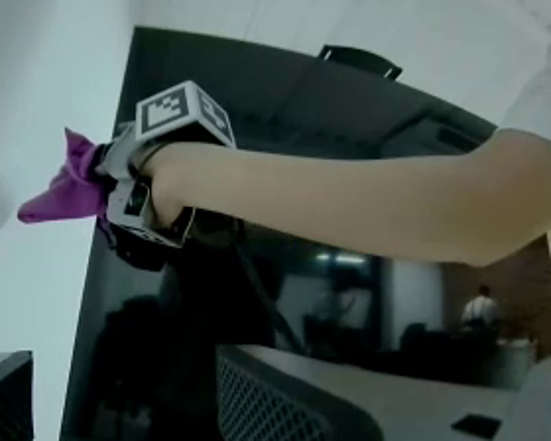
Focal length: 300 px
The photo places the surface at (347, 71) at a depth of sixty-eight centimetres.
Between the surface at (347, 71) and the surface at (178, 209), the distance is fifty-seven centimetres.
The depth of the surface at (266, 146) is fifty-three centimetres.
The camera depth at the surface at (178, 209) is twenty-eight centimetres.
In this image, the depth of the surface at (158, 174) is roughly twenty-six centimetres.
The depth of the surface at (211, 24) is one hundred seventy-nine centimetres.
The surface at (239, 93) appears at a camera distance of fifty-three centimetres.
